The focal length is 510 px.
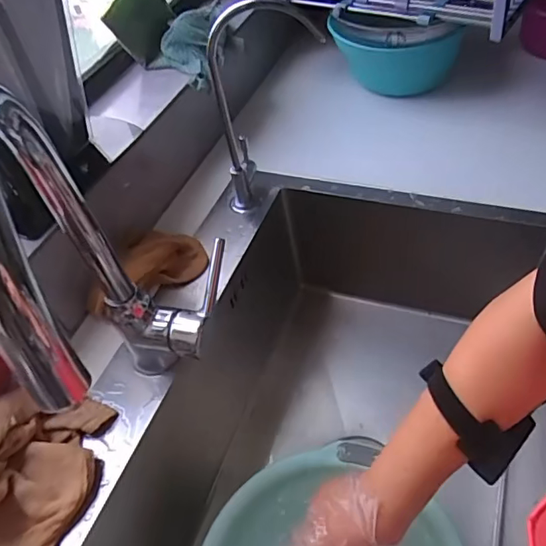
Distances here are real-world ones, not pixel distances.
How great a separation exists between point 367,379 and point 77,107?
1.731 feet

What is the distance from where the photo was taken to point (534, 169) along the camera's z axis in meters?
0.79

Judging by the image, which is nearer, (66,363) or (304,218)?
(66,363)

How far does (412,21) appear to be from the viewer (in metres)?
0.66

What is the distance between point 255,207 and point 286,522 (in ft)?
1.22

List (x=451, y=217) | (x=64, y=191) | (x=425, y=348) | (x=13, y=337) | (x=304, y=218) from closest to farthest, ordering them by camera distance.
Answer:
(x=13, y=337)
(x=64, y=191)
(x=451, y=217)
(x=304, y=218)
(x=425, y=348)

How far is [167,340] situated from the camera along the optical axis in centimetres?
48.0

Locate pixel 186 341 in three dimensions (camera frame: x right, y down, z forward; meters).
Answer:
(-0.077, 0.061, 0.478)

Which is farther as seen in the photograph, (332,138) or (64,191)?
(332,138)

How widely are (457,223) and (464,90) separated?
0.972 feet

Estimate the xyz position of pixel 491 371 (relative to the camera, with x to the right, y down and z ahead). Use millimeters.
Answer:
(169, 76, 383)

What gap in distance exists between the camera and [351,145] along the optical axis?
82.1cm

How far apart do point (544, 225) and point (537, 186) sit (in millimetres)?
268

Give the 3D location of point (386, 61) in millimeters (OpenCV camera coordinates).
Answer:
(164, -306, 709)

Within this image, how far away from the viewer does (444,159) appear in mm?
802

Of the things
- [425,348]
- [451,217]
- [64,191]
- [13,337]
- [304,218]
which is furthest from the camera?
[425,348]

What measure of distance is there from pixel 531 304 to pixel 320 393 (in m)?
0.43

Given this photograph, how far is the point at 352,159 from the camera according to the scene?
0.83 meters

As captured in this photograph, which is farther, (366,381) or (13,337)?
(366,381)

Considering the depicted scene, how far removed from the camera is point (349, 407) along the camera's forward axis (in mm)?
745

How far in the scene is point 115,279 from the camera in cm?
43.8

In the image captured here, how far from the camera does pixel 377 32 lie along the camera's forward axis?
2.237 ft

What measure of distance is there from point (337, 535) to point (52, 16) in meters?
0.55
